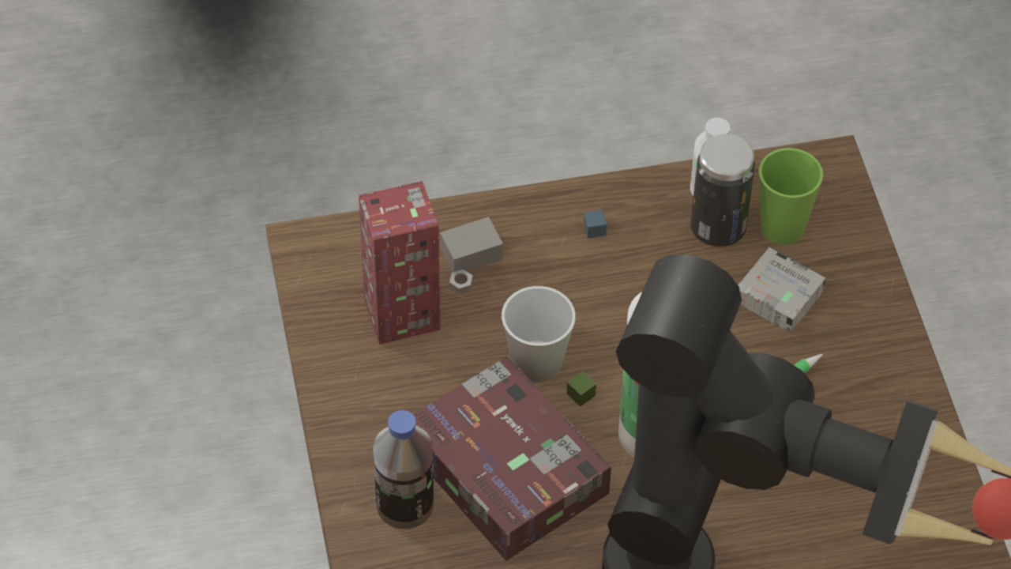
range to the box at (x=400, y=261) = 3.01 m
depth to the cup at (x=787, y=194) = 3.23 m
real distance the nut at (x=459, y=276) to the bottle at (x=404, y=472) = 0.38 m
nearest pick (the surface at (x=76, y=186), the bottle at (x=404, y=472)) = The bottle at (x=404, y=472)
